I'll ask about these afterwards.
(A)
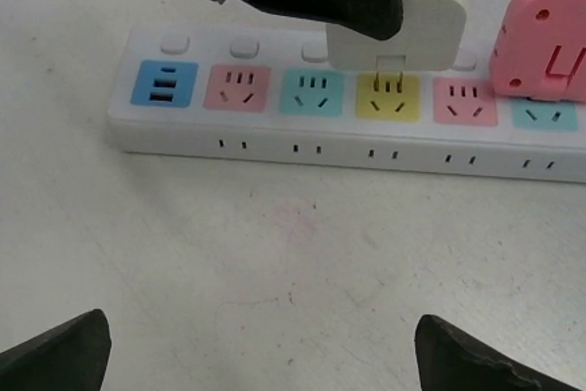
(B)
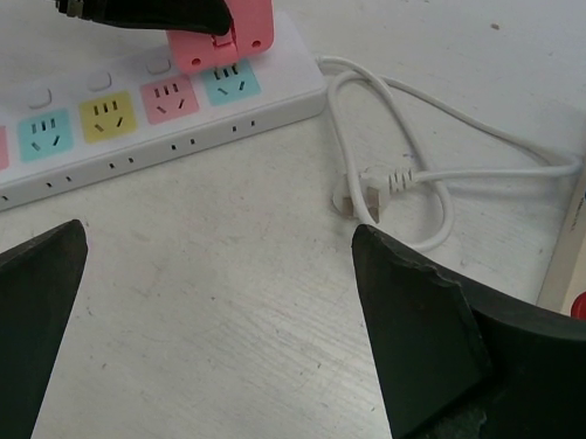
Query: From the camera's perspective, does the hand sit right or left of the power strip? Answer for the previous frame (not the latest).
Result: right
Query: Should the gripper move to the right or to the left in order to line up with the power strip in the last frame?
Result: left
